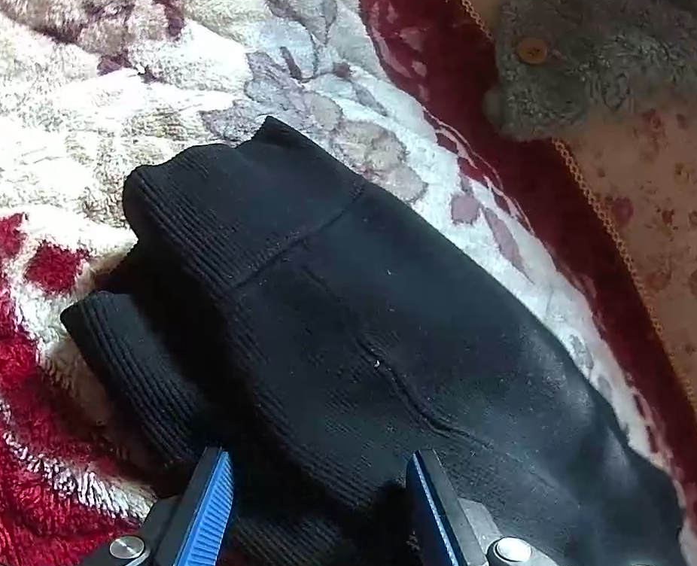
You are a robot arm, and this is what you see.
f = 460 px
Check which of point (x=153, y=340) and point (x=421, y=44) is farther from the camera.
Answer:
The more distant is point (x=421, y=44).
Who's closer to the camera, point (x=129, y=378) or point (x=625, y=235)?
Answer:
The nearer one is point (x=129, y=378).
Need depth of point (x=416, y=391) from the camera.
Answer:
Maybe 0.141 metres.
